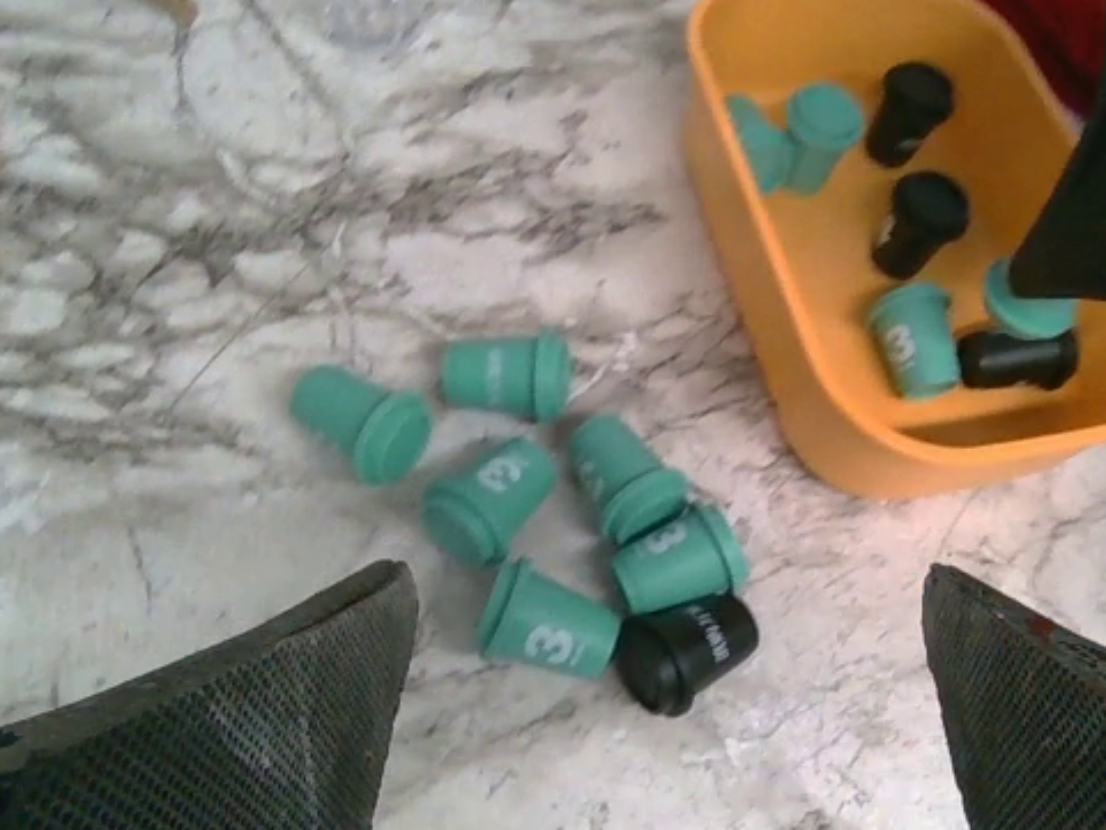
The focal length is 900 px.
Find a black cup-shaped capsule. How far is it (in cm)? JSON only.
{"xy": [679, 649], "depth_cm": 29.1}
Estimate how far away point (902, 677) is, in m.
0.34
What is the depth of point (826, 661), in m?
0.33
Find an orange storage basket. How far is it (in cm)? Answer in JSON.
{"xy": [776, 33], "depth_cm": 41.5}
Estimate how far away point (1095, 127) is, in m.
0.26
